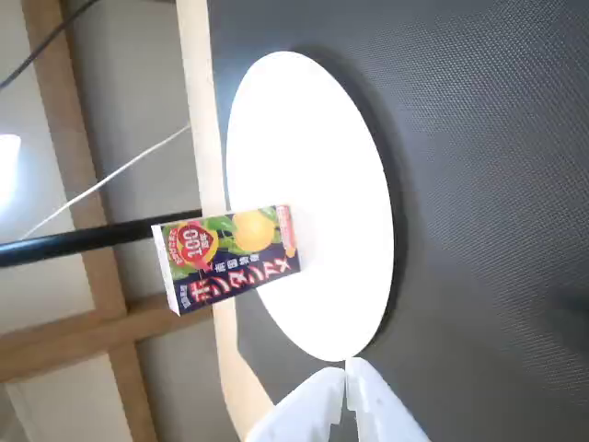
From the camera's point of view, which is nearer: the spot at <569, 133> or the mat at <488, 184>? spot at <569, 133>
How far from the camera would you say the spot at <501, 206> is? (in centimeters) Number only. 14.5
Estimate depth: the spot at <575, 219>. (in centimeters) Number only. 12.4
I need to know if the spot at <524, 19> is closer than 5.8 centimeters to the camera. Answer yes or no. No.
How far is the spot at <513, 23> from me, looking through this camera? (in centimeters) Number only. 12.1
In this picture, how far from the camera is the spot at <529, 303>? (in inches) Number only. 5.7
